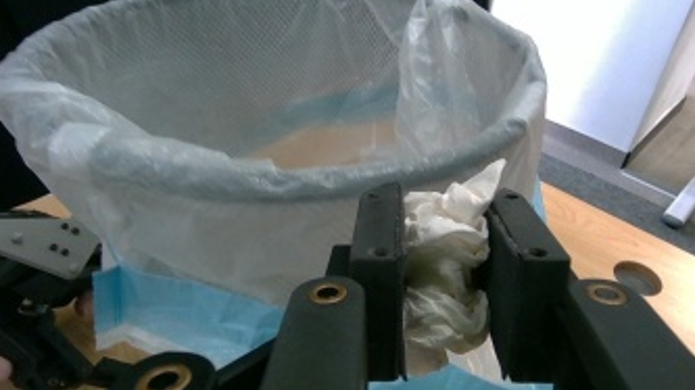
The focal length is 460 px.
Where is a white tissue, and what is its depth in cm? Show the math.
Position in the image: (445, 240)
Opposite edges: (436, 368), (454, 183)
Apparent size = sqrt((454 - 436)**2 + (368 - 183)**2) = 186 px
Physical size ~ 4.0 cm
Distance from the camera = focal length * physical size / apparent size = 460 * 4.0 / 186 = 9.9 cm
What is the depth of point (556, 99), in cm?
181.9
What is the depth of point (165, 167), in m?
0.132
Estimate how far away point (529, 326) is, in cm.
7.9
